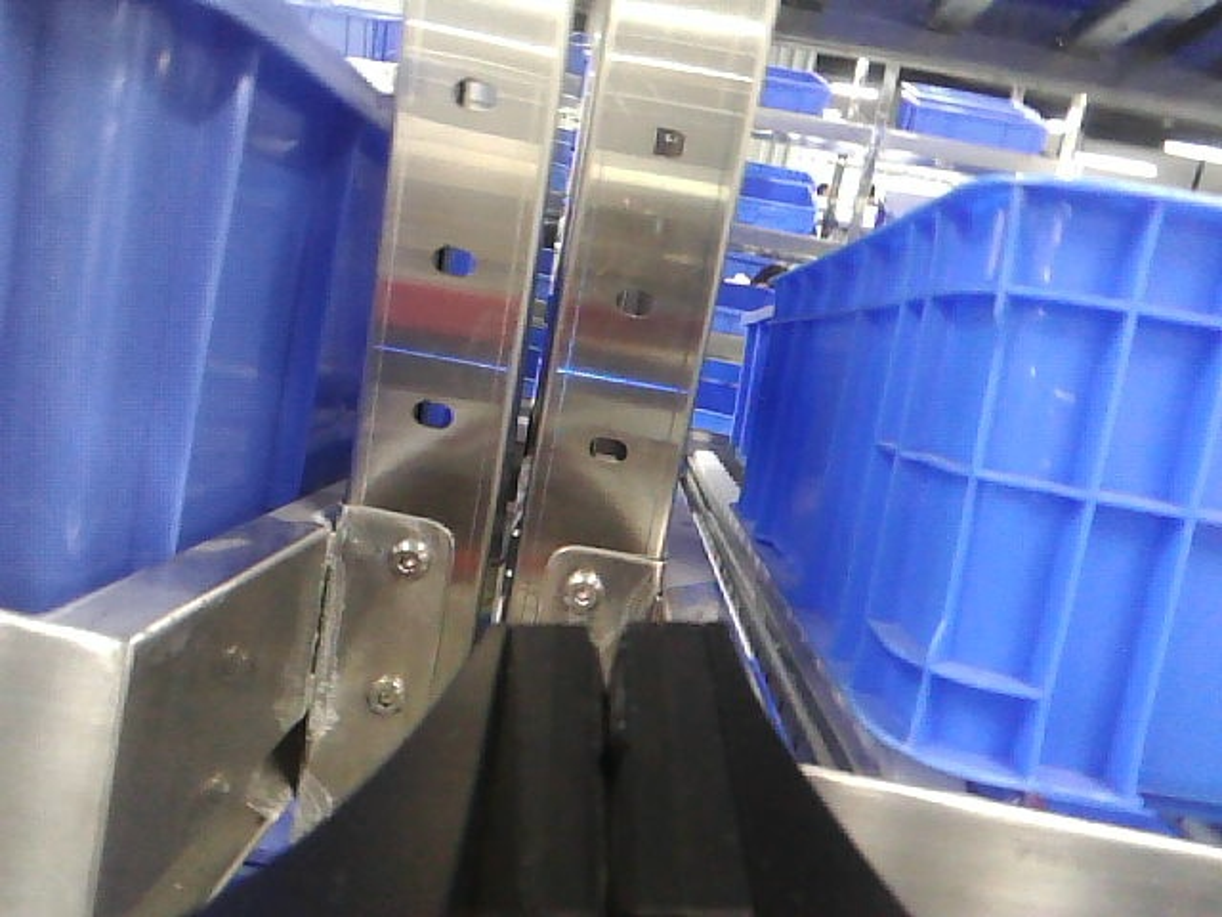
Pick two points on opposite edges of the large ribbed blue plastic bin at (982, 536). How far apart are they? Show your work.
True size ≈ 16.2 cm
Endpoints: (982, 182), (982, 782)
Size in the image = 782 - 182 = 600 px
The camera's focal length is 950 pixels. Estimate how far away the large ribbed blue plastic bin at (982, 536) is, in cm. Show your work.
Depth = focal length × true size / size in the image = 950 × 16.2 / 600 = 25.6 cm
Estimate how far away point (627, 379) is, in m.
0.305
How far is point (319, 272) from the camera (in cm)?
33.4
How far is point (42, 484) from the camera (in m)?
0.216
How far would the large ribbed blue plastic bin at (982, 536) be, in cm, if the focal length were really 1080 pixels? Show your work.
Depth = focal length × true size / size in the image = 1080 × 16.2 / 600 = 29.2 cm
